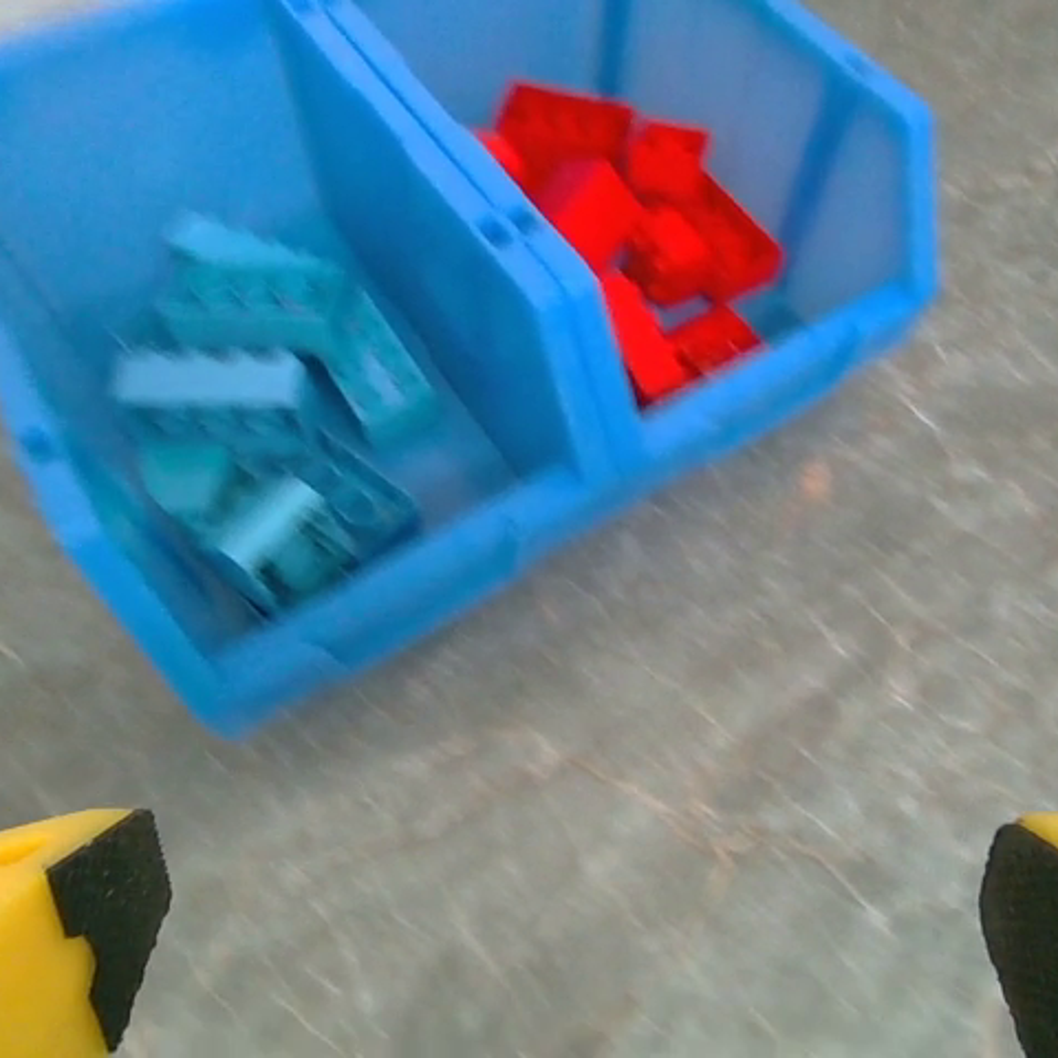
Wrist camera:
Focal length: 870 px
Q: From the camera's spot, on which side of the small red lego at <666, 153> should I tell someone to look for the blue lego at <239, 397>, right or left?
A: left
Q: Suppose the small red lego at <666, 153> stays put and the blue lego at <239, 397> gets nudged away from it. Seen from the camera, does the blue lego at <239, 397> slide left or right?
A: left
